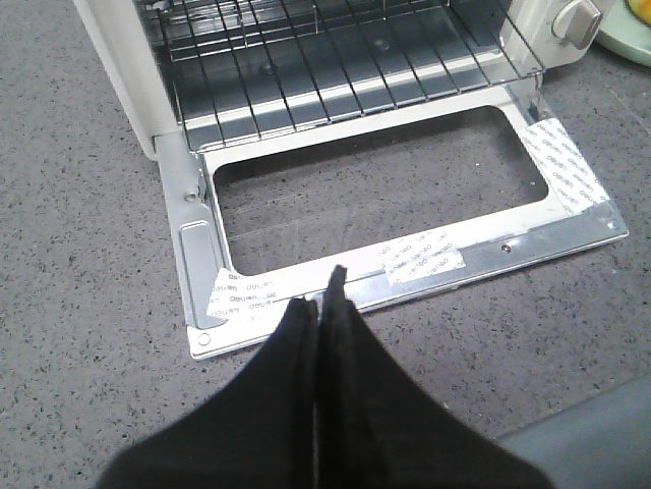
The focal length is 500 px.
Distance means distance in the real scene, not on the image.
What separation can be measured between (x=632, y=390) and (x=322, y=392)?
0.934 ft

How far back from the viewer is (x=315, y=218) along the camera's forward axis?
36.9cm

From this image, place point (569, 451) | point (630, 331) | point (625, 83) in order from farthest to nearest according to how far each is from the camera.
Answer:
point (625, 83) → point (630, 331) → point (569, 451)

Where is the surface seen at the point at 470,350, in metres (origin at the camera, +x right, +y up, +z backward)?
(0.092, -0.082, -0.319)

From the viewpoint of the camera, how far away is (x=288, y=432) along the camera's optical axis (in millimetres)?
64

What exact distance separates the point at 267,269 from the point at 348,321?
24.6 centimetres

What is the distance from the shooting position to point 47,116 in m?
0.419

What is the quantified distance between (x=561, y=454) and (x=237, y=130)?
28.8 centimetres

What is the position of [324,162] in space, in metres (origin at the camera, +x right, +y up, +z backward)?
(-0.001, 0.047, -0.396)

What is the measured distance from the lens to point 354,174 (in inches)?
15.34

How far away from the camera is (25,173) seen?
38.8 centimetres

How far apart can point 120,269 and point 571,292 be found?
30.9cm

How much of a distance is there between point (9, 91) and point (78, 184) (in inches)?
5.14

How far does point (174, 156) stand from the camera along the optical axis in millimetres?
346

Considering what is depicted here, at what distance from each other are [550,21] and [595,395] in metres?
0.257

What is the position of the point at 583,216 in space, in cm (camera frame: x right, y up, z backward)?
(16.9, 0.4, -33.0)

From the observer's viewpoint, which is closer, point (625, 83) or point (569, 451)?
point (569, 451)

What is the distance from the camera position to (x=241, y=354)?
1.039 ft

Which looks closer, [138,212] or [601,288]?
[601,288]

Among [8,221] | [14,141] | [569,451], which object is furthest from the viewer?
[14,141]

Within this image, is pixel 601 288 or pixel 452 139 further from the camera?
pixel 452 139

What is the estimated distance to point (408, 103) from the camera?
14.75 inches

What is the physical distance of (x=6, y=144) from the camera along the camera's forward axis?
403mm
